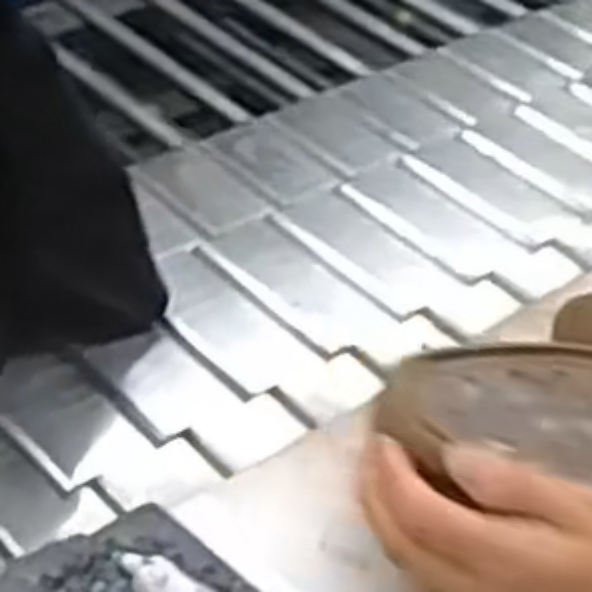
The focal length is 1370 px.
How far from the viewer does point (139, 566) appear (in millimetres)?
555

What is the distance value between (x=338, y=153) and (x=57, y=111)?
1.139 ft

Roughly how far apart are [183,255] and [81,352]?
0.115 meters

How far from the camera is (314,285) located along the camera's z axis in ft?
2.891

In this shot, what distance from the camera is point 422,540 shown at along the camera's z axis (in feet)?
1.858

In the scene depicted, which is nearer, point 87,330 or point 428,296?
point 87,330

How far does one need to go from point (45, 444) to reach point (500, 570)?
11.03 inches

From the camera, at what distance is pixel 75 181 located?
0.715m

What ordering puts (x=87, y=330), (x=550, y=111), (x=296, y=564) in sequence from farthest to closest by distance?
(x=550, y=111), (x=87, y=330), (x=296, y=564)

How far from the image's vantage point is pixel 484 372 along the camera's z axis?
63.5cm

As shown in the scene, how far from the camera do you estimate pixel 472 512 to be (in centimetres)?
56.2

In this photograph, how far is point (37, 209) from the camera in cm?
71.6

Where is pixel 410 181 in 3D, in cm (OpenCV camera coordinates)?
(7.9, -8.0, 98.3)

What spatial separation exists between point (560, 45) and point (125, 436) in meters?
0.603

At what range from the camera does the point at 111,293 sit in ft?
2.573

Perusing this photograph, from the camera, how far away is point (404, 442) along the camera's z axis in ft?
1.948

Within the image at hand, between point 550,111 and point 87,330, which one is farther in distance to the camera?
point 550,111

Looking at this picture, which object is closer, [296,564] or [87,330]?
[296,564]

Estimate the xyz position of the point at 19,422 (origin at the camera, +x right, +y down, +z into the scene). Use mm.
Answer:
(-151, 69, 742)

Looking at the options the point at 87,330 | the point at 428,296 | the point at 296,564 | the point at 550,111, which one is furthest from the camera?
the point at 550,111

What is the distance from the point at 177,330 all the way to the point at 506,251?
24.1cm

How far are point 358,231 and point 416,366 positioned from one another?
30.1 centimetres

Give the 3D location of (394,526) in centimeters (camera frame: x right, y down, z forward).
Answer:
(4.0, 9.5, 57.4)
